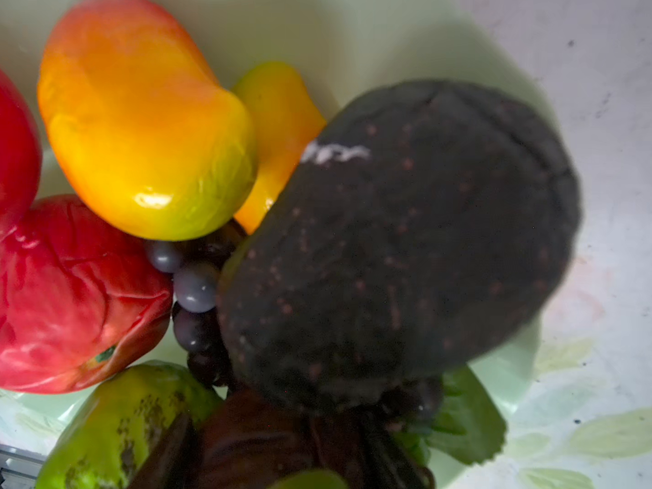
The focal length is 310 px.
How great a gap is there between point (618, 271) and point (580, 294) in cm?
1.6

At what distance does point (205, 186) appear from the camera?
67mm

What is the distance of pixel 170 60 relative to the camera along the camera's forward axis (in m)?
0.070

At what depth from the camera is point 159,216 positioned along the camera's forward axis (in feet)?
0.225

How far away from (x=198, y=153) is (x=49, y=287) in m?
0.069

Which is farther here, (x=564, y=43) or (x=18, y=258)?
(x=564, y=43)

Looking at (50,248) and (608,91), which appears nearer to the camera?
(50,248)

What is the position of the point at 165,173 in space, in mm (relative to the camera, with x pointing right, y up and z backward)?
(-36, 15, -63)

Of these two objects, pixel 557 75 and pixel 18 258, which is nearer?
pixel 18 258

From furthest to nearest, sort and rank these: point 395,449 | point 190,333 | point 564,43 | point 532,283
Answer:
point 564,43 → point 190,333 → point 395,449 → point 532,283

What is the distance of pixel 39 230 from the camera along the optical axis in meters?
0.088

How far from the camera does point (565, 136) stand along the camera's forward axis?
13.8 centimetres

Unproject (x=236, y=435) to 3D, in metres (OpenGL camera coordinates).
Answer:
(-0.023, -0.046, -0.074)

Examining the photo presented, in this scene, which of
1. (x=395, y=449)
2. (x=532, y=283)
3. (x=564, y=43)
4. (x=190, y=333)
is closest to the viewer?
(x=532, y=283)

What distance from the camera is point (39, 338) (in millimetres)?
81

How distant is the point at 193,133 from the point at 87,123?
0.026 meters

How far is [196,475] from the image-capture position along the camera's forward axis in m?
0.067

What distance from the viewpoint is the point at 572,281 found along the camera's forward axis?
0.158 metres

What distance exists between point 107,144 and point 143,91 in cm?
1.4

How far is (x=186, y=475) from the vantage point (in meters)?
0.067

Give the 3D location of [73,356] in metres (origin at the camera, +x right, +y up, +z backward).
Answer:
(-0.085, -0.035, -0.090)

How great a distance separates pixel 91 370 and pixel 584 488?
273 mm

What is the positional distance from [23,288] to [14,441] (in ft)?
1.037
